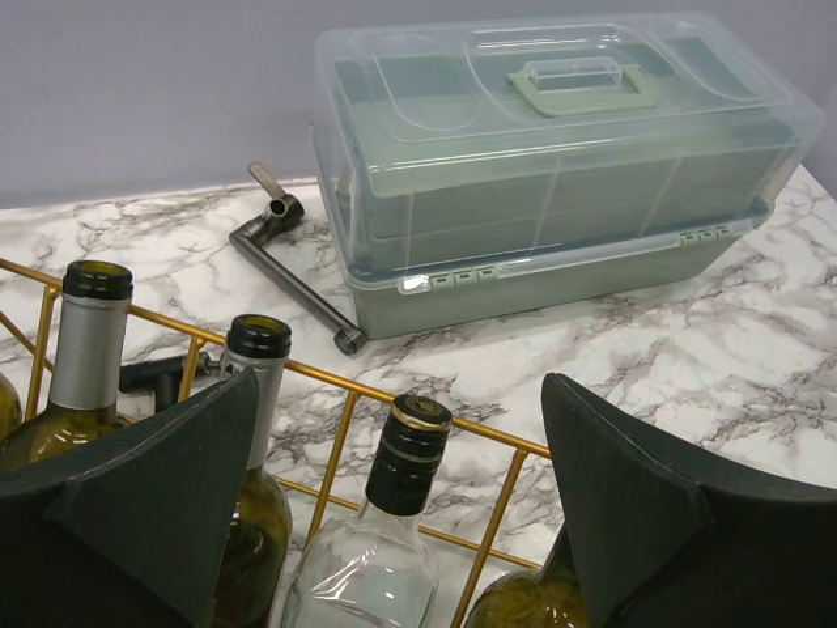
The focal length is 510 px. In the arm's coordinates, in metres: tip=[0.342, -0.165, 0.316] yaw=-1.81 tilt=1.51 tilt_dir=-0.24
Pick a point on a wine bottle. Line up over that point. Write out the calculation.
Wine bottle: pixel (368, 572)
Spot straight below the gripper: (385, 489)
Gap right in the image ≈ -0.005 m
Gap up in the image ≈ -0.028 m
Image right, in the arm's axes = (cos(yaw), sin(yaw)) = (cos(-1.81), sin(-1.81)) = (-0.237, -0.972)
Image up, in the arm's axes = (-sin(yaw), cos(yaw)) = (0.972, -0.237)
Move = gap right * image right + gap up * image up = -0.005 * (-0.237, -0.972) + (-0.028) * (0.972, -0.237) = (-0.026, 0.011) m
Target = tip + move = (0.342, -0.165) + (-0.026, 0.011) = (0.316, -0.154) m
Length of the move = sqrt((-0.026)^2 + 0.011^2) = 0.028 m
Lined up already (within 0.02 m)? 0.028 >= 0.02, so no
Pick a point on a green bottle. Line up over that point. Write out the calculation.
Green bottle: pixel (256, 339)
Spot straight below the gripper: (385, 489)
Gap right in the image ≈ -0.060 m
Gap up in the image ≈ 0.052 m
Image right, in the arm's axes = (cos(yaw), sin(yaw)) = (cos(-1.81), sin(-1.81)) = (-0.237, -0.972)
Image up, in the arm's axes = (-sin(yaw), cos(yaw)) = (0.972, -0.237)
Move = gap right * image right + gap up * image up = -0.060 * (-0.237, -0.972) + 0.052 * (0.972, -0.237) = (0.065, 0.046) m
Target = tip + move = (0.342, -0.165) + (0.065, 0.046) = (0.407, -0.119) m
Length of the move = sqrt(0.065^2 + 0.046^2) = 0.080 m
Lined up already (within 0.02 m)? 0.080 >= 0.02, so no
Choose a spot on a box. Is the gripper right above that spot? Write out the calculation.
Box: pixel (515, 166)
Spot straight below the gripper: (385, 489)
Gap right in the image ≈ 0.081 m
Gap up in the image ≈ 0.231 m
Image right, in the arm's axes = (cos(yaw), sin(yaw)) = (cos(-1.81), sin(-1.81)) = (-0.237, -0.972)
Image up, in the arm's axes = (-sin(yaw), cos(yaw)) = (0.972, -0.237)
Move = gap right * image right + gap up * image up = 0.081 * (-0.237, -0.972) + 0.231 * (0.972, -0.237) = (0.205, -0.133) m
Target = tip + move = (0.342, -0.165) + (0.205, -0.133) = (0.547, -0.298) m
Length of the move = sqrt(0.205^2 + (-0.133)^2) = 0.244 m
Lined up (within 0.02 m)? 0.244 >= 0.02, so no
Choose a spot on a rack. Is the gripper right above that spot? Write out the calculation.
Rack: pixel (525, 448)
Spot straight below the gripper: (385, 489)
Gap right in the image ≈ 0.064 m
Gap up in the image ≈ 0.022 m
Image right, in the arm's axes = (cos(yaw), sin(yaw)) = (cos(-1.81), sin(-1.81)) = (-0.237, -0.972)
Image up, in the arm's axes = (-sin(yaw), cos(yaw)) = (0.972, -0.237)
Move = gap right * image right + gap up * image up = 0.064 * (-0.237, -0.972) + 0.022 * (0.972, -0.237) = (0.006, -0.067) m
Target = tip + move = (0.342, -0.165) + (0.006, -0.067) = (0.348, -0.232) m
Length of the move = sqrt(0.006^2 + (-0.067)^2) = 0.067 m
Lined up (within 0.02 m)? 0.067 >= 0.02, so no
